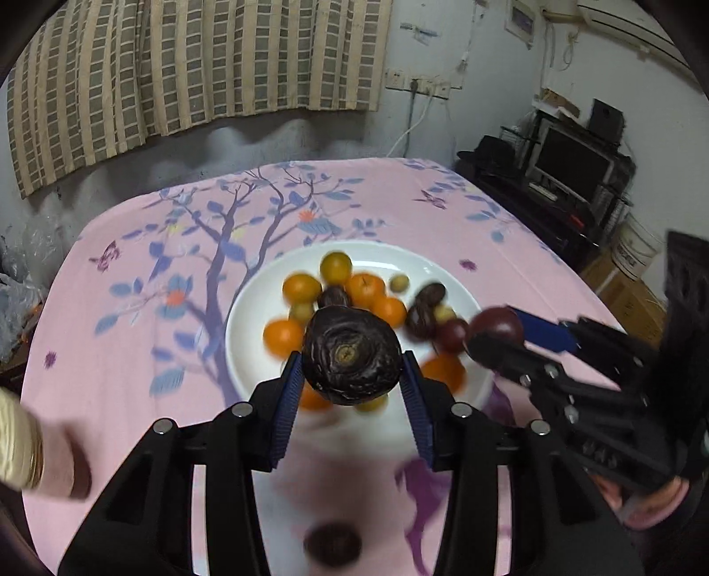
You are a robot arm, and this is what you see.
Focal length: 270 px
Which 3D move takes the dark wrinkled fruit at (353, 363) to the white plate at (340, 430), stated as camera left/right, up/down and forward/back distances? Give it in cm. Left 0.9 centimetres, then down 8.4 centimetres, then forward 9.4 centimetres
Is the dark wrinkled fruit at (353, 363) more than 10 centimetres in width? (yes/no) No
